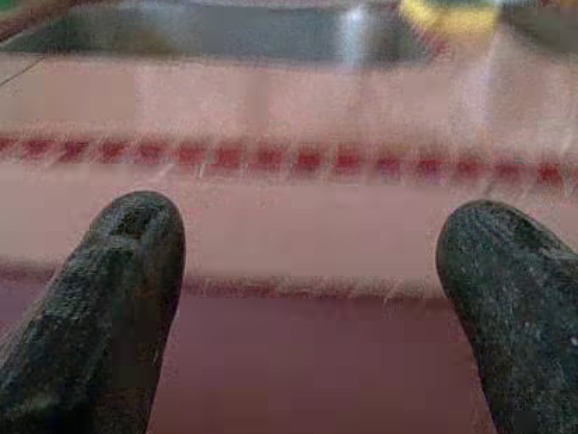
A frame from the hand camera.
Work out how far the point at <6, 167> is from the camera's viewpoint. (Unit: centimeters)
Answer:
approx. 27.7 centimeters
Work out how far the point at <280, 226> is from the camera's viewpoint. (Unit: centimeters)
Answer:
approx. 28.3 centimeters
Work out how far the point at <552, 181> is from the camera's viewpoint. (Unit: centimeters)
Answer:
approx. 26.7 centimeters
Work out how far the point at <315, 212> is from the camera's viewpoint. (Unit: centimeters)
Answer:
approx. 27.7 centimeters
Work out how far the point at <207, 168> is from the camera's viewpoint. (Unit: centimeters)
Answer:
approx. 27.0 centimeters
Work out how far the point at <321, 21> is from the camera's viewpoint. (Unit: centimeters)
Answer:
approx. 68.9 centimeters
